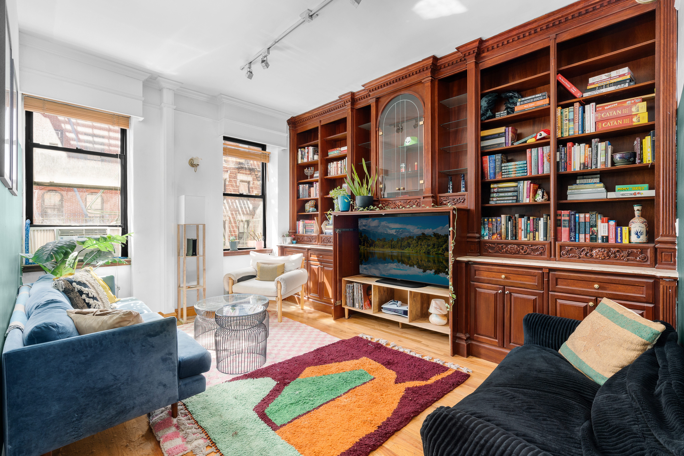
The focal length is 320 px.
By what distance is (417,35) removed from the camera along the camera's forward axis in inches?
117

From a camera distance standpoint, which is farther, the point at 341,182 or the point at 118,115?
the point at 341,182

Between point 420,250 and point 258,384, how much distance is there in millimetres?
2093

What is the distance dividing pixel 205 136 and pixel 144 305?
2372 millimetres

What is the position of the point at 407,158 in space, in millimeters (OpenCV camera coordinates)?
(746, -798, 3686)

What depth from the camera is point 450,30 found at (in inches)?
115

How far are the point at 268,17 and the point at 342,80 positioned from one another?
1377 mm

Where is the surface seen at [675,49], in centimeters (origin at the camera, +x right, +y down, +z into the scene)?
(226, -121, 219)

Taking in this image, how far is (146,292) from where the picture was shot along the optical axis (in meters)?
3.86

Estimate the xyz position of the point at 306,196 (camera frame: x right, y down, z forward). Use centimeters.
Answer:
(-56, -50, 512)

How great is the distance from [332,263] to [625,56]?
3.49m

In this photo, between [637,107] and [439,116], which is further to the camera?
[439,116]

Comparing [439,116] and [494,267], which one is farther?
[439,116]

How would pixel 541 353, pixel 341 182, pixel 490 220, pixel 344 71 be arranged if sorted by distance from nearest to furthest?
pixel 541 353 < pixel 490 220 < pixel 344 71 < pixel 341 182

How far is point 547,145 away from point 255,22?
278 cm

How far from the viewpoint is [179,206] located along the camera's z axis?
13.4 ft

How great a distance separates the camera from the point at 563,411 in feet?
4.16

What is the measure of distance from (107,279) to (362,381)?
282cm

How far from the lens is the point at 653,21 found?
2.48m

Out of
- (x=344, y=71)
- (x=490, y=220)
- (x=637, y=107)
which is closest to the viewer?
(x=637, y=107)

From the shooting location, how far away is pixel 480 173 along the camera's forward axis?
10.3ft

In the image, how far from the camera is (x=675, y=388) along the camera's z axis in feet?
3.06

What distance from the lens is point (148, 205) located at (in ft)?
12.7
